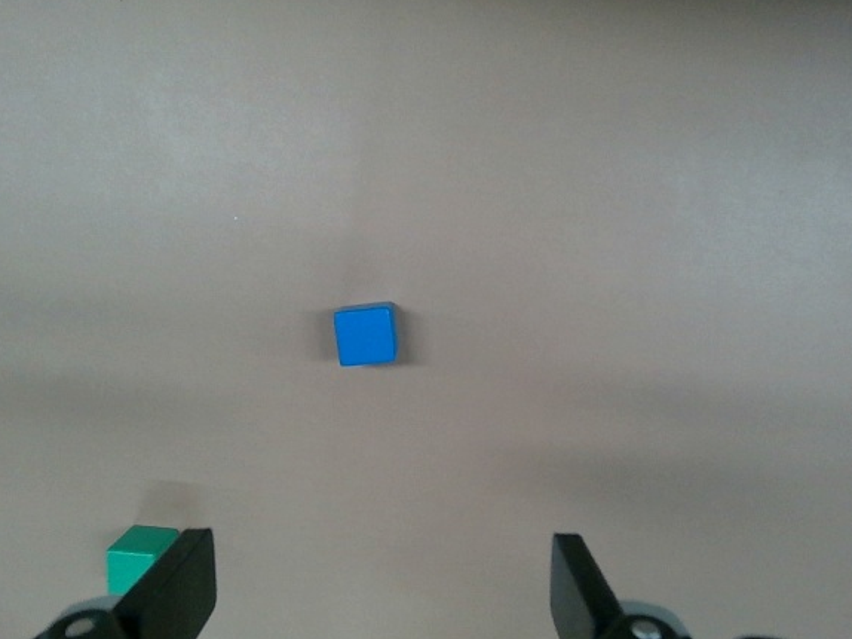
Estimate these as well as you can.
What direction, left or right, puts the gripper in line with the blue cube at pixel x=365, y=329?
Left.
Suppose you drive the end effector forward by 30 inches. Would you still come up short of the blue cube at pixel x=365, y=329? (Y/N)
N.
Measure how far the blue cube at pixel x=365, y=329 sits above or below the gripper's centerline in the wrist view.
Up: 1.1 inches.
